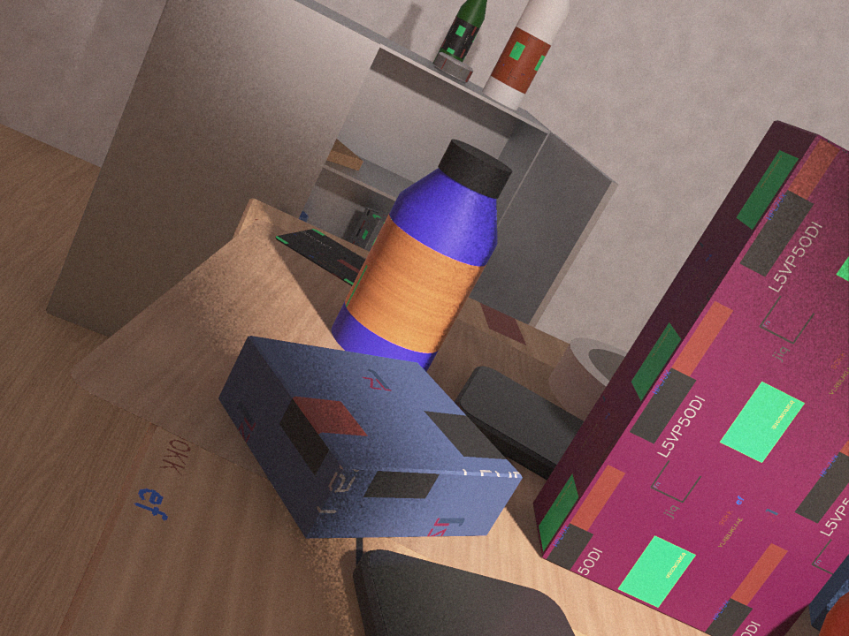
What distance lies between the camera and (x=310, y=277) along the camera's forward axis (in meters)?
0.469

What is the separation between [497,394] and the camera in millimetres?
424

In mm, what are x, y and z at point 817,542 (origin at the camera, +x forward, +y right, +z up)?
(318, 138, -79)

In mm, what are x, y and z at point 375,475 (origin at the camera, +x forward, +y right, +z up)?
(266, -14, -46)

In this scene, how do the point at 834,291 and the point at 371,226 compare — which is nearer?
the point at 834,291

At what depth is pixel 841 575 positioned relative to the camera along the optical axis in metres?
0.384

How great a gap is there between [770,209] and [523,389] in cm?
19.0

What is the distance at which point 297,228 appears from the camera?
534 millimetres

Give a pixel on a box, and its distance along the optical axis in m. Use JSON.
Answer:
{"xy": [364, 443], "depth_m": 0.275}

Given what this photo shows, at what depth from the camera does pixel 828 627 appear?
1.043 feet

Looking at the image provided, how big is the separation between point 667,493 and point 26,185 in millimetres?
2556

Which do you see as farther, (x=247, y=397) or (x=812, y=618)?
(x=812, y=618)

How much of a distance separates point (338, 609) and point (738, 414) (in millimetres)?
148

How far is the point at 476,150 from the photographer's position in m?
0.399

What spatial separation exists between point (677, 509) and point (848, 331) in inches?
3.23

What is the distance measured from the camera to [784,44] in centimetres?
303.3

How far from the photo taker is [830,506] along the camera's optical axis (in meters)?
0.313

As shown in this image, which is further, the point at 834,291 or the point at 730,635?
the point at 730,635
